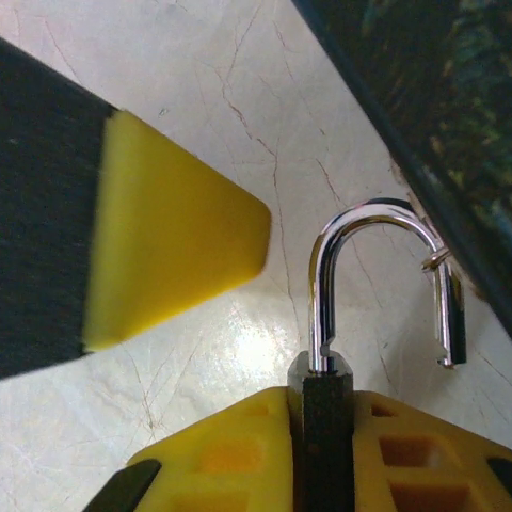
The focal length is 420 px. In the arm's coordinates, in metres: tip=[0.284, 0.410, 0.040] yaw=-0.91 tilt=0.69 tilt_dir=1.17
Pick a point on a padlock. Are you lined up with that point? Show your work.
Padlock: at (324, 426)
Going straight down, the gripper lands at: (358, 393)
Offset right in the image ≈ 0.008 m (measured in the arm's xy plane; from this camera angle, the point appears left of the landing spot)
Offset up in the image ≈ 0.002 m
Image right, in the arm's axes = (cos(yaw), sin(yaw)) = (cos(-0.91), sin(-0.91)) = (0.614, -0.790)
Image up, in the arm's axes = (-sin(yaw), cos(yaw)) = (0.790, 0.614)
Move = offset right * image right + offset up * image up = 0.008 * (0.614, -0.790) + 0.002 * (0.790, 0.614) = (0.006, -0.005) m
Target = tip + move = (0.284, 0.410) + (0.006, -0.005) = (0.290, 0.405) m
Length of the move = sqrt(0.006^2 + (-0.005)^2) = 0.008 m
Lined up (within 0.02 m)? 0.008 < 0.02, so yes
